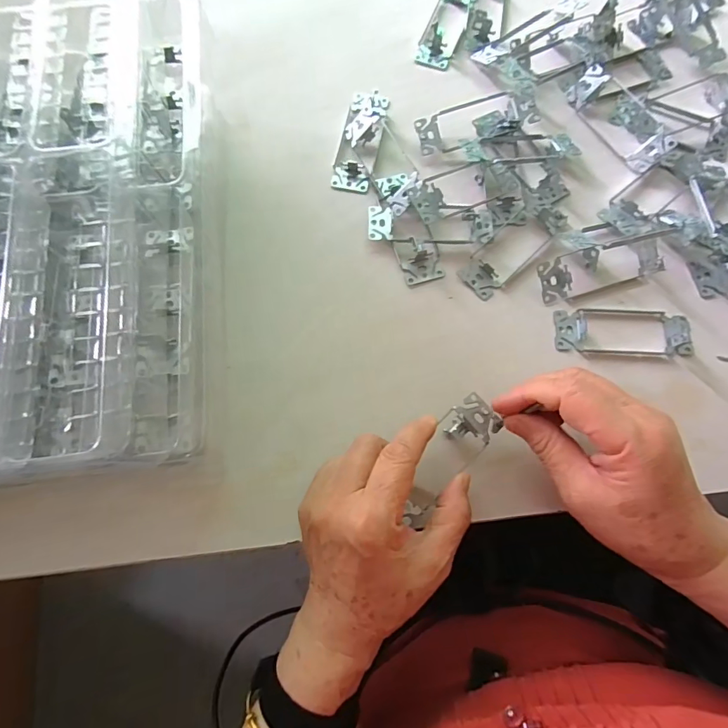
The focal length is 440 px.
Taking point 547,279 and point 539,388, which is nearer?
point 539,388

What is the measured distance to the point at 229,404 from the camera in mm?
331

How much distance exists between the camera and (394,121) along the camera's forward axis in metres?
0.41

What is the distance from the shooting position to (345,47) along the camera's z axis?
1.403 ft

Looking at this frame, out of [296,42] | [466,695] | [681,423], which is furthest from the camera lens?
[296,42]

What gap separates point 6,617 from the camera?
2.922ft

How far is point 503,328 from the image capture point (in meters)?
0.35

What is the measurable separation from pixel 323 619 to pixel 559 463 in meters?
0.17

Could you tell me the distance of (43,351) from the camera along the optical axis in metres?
0.25

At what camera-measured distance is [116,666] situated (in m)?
1.06

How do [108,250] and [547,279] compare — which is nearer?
[108,250]

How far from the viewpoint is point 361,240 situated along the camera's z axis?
0.37 metres

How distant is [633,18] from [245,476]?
0.57 m

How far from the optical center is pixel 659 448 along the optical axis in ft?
0.76

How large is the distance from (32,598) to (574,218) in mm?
1231

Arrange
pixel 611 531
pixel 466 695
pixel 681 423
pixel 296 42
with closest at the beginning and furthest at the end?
pixel 611 531, pixel 466 695, pixel 681 423, pixel 296 42

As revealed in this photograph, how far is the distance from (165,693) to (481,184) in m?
1.38

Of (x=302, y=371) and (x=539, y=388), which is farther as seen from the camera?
(x=302, y=371)

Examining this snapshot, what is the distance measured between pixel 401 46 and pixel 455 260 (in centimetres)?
23.7

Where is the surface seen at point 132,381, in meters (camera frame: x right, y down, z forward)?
(-0.136, 0.010, 0.256)

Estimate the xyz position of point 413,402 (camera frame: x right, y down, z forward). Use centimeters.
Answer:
(3.8, 3.0, 34.1)

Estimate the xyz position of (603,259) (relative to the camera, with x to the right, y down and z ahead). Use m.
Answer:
(0.205, -0.090, 0.375)

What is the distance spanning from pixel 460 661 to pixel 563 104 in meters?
0.49
